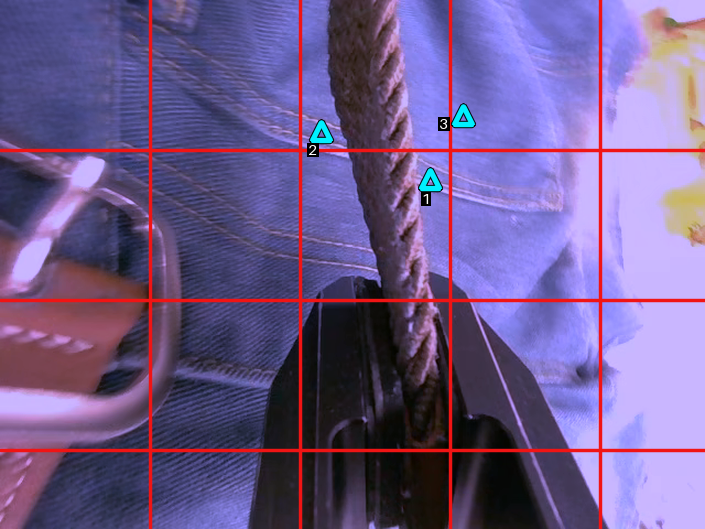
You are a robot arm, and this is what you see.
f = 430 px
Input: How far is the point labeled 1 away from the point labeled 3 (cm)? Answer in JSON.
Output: {"answer_cm": 3.7}
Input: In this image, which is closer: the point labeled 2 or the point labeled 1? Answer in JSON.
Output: {"answer": "point labeled 2"}
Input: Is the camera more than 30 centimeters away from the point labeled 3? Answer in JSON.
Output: {"answer": false}
